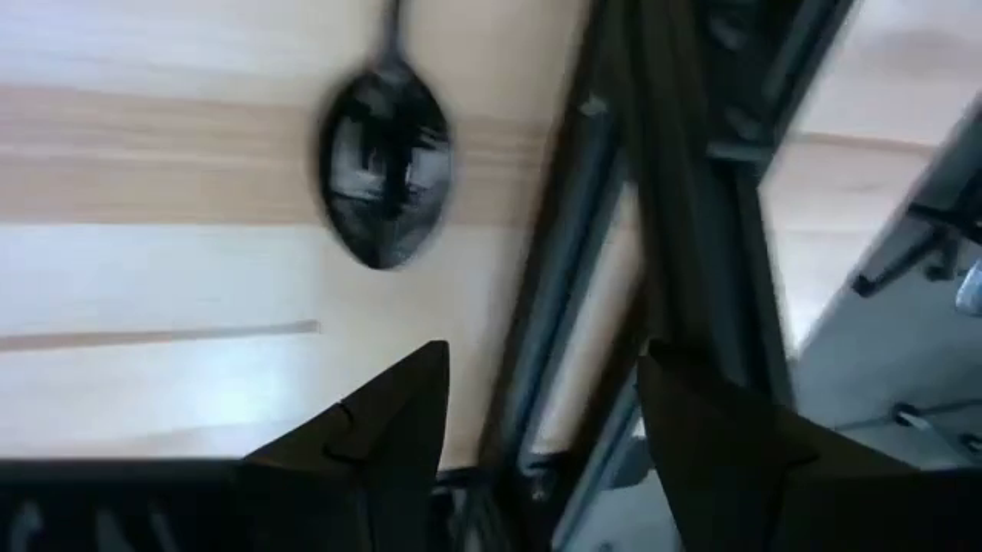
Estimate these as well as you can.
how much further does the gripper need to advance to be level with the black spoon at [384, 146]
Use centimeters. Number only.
4.5
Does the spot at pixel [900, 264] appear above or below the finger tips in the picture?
above
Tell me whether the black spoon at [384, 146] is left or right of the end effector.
left
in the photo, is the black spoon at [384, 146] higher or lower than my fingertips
higher
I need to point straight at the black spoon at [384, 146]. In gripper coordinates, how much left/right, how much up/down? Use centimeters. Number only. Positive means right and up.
[-4.1, 4.2]
